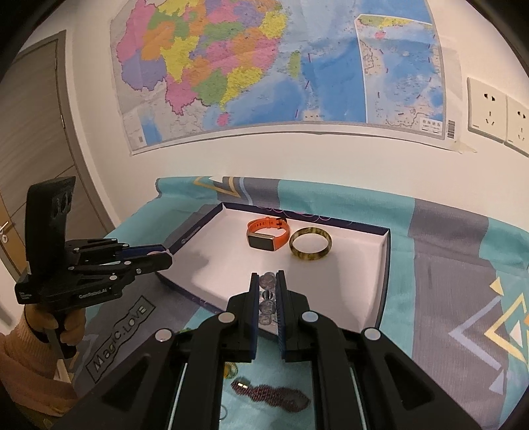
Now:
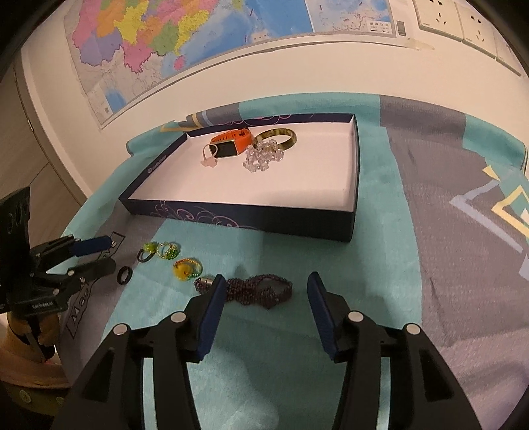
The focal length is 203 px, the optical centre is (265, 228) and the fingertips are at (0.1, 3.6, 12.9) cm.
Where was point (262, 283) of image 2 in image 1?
[288, 396]
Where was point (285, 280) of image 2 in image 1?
[306, 397]
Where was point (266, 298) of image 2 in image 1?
[290, 406]
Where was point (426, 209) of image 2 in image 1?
[427, 339]
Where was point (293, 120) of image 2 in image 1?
[331, 223]
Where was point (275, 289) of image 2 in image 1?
[297, 402]
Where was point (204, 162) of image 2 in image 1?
[238, 246]
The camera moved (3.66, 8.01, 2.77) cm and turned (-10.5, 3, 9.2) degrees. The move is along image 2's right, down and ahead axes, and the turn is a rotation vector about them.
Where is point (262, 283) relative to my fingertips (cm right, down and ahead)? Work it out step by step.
In image 1: (288, 396)
Lens distortion: too large to triangulate
Depth ~ 13.3 cm
Right of the camera = (x - centre x) * depth / focal length = (262 - 265) * 13.3 / 203 = -0.2 cm
Down from the camera = (y - centre y) * depth / focal length = (283 - 228) * 13.3 / 203 = 3.6 cm
From the fingertips = (right, down, depth) - fingertips = (-0.2, 3.6, 13.3) - (0.1, 3.6, 12.9) = (-0.3, 0.0, 0.4) cm
Would the fingertips close on that exact spot? yes
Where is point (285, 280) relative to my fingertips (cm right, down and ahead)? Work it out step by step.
In image 1: (306, 397)
Lens distortion: too large to triangulate
Depth ~ 13.0 cm
Right of the camera = (x - centre x) * depth / focal length = (285 - 265) * 13.0 / 203 = 1.3 cm
Down from the camera = (y - centre y) * depth / focal length = (280 - 228) * 13.0 / 203 = 3.3 cm
From the fingertips = (right, down, depth) - fingertips = (1.3, 3.3, 13.0) - (0.1, 3.6, 12.9) = (1.2, -0.3, 0.1) cm
Would the fingertips close on that exact spot? yes
